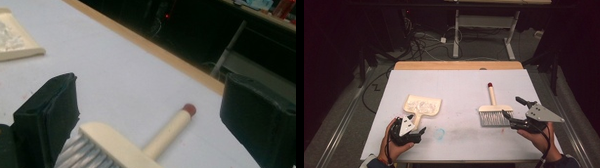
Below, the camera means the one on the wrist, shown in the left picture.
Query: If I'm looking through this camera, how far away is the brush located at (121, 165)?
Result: 22.7cm
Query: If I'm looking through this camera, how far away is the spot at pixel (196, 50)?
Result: 193.6cm
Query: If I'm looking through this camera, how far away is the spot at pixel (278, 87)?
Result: 158.9cm
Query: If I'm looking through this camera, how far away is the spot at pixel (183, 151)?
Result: 30.0cm
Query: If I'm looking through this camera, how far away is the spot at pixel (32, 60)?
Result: 34.8cm
